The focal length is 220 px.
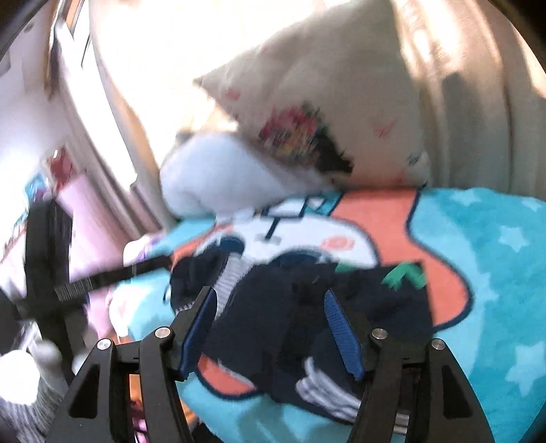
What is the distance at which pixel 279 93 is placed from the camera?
0.258 m

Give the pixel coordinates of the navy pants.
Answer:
(308, 308)

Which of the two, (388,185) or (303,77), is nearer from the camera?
(303,77)

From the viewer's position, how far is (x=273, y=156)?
385 mm

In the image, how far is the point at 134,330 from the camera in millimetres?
279

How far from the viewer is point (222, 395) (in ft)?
0.506

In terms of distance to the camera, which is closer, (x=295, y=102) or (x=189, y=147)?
(x=295, y=102)

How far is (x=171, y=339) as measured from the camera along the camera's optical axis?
67 mm

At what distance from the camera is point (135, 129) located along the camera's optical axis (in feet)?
1.614

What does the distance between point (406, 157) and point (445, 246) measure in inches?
5.46

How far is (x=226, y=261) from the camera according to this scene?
288 millimetres

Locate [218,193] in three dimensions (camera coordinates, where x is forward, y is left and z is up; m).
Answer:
(0.425, 0.111, 0.057)

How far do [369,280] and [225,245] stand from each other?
10.86 inches

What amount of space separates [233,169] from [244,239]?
13.5 cm

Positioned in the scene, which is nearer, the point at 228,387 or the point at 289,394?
the point at 289,394

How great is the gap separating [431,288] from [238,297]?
0.211m

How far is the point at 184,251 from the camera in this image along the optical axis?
0.422 meters

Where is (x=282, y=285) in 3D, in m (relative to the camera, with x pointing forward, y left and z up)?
(0.218, -0.010, -0.067)
